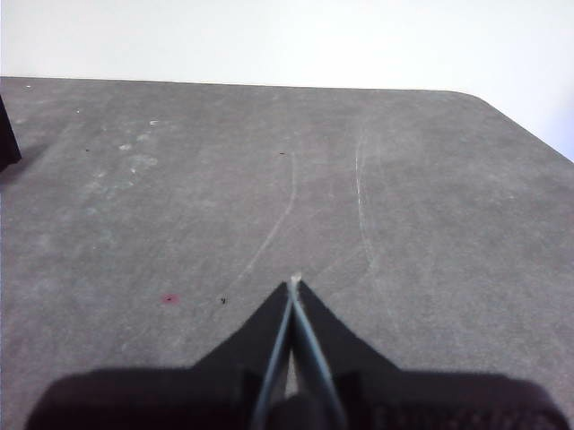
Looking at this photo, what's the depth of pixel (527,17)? 0.692m
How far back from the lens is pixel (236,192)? 0.415m
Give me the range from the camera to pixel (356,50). 0.711m
